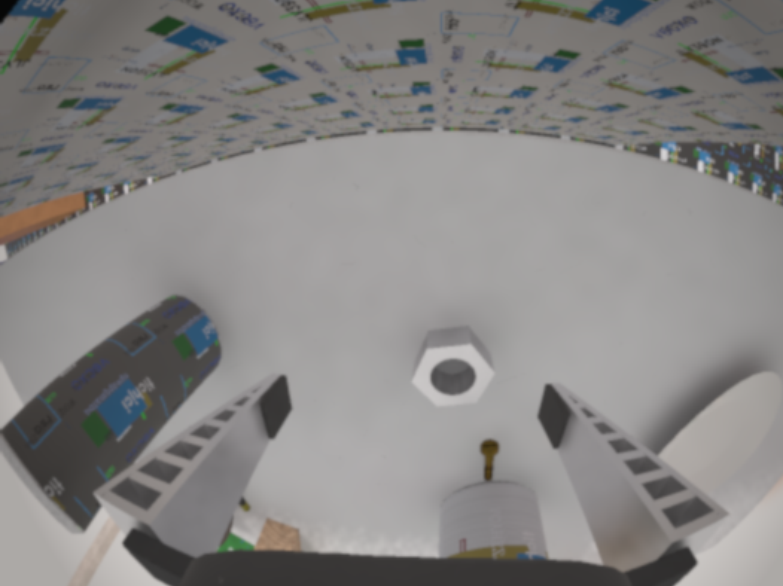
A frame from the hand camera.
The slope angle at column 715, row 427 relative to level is 0 degrees.
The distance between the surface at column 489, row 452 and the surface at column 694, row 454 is 19.6cm.
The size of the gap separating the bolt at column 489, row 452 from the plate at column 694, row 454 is 11.1cm.
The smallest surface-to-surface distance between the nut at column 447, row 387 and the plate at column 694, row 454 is 14.2cm.
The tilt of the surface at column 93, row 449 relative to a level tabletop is 90 degrees.
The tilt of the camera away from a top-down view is 23 degrees.
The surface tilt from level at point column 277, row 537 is 90 degrees.
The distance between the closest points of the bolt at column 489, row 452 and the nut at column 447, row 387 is 4.5cm.
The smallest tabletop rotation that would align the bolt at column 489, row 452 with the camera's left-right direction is 81 degrees.
